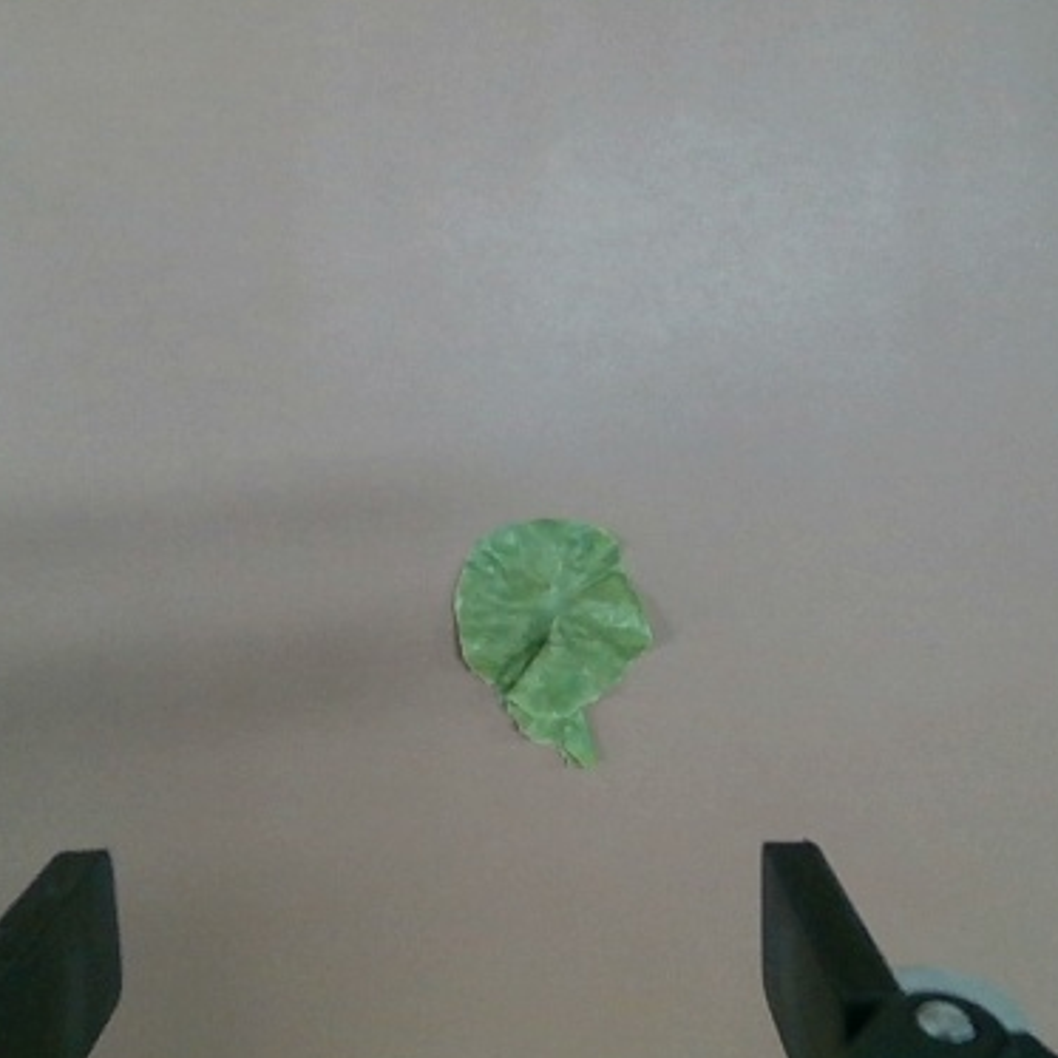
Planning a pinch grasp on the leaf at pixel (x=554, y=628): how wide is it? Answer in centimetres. Around 10 centimetres.
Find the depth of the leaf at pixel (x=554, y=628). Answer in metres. Around 0.62 metres.
